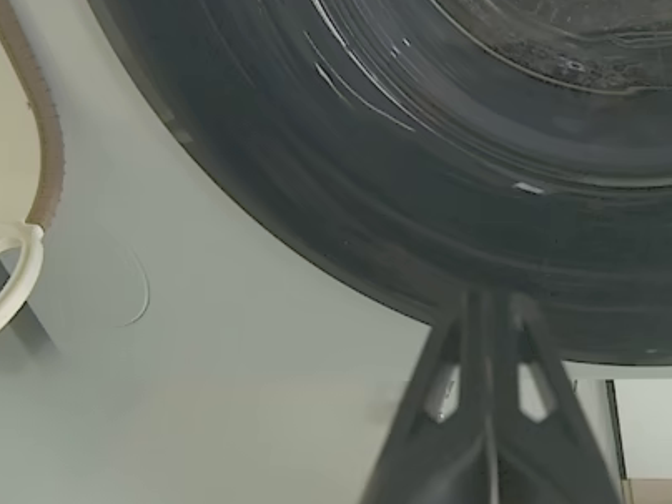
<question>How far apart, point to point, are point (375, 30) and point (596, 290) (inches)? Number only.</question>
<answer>6.9</answer>
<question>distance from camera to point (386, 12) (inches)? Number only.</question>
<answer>16.2</answer>
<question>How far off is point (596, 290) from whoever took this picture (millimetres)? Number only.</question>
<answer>401</answer>
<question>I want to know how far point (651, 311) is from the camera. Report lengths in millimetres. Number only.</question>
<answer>386</answer>
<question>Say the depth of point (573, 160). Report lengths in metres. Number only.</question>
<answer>0.410</answer>
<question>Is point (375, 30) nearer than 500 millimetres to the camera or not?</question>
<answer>yes</answer>
